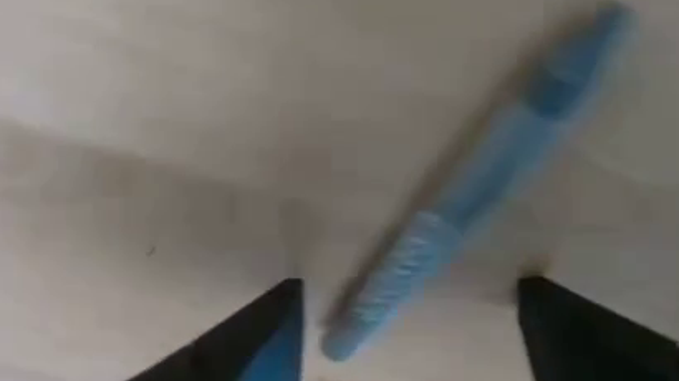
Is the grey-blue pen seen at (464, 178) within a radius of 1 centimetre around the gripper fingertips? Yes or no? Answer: no
